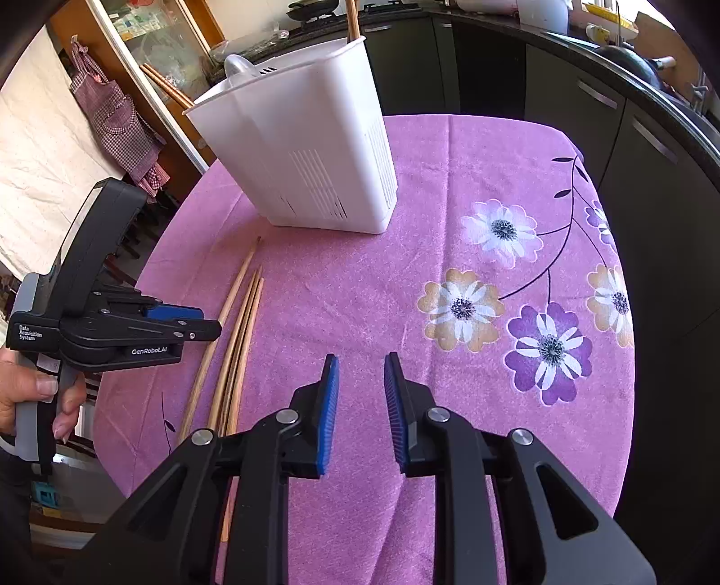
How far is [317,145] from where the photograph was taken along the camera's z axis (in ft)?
0.526

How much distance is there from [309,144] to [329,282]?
113mm

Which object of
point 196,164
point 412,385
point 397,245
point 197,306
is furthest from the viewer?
point 196,164

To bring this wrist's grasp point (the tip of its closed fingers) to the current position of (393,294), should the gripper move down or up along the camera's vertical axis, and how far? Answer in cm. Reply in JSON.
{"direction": "up", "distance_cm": 3.9}

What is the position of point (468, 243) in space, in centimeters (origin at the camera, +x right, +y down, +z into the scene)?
(9.1, -4.4, 21.2)

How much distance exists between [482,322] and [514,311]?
1.05 inches

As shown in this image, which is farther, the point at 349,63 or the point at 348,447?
the point at 348,447

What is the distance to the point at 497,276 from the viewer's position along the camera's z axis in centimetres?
19.2

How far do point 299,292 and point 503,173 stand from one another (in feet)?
0.776

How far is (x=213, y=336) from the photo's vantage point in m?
0.216

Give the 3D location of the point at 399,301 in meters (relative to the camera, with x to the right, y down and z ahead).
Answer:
(0.032, 0.004, 0.205)

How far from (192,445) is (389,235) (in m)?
0.215

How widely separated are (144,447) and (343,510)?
9.03 inches

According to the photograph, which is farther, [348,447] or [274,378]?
[274,378]

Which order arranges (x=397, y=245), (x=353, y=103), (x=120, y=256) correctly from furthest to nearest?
(x=120, y=256) → (x=397, y=245) → (x=353, y=103)

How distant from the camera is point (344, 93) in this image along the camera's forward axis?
12.4cm

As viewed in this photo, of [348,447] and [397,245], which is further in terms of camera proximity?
[397,245]

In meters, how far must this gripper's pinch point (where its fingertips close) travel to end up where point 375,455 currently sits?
0.073

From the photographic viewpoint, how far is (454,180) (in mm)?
249

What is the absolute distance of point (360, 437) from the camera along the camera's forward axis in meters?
0.166

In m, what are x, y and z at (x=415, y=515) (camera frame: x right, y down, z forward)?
(0.037, 0.138, 0.132)

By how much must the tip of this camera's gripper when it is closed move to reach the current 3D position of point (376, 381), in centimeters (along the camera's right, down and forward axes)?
(1.2, 2.1, 5.3)

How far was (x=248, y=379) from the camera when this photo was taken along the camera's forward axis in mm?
208

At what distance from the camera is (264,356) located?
0.703 ft

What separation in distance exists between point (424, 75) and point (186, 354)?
1783 millimetres

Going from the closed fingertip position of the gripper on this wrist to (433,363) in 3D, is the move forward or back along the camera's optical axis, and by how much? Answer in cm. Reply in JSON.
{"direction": "forward", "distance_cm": 4.8}

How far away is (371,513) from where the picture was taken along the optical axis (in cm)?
13.9
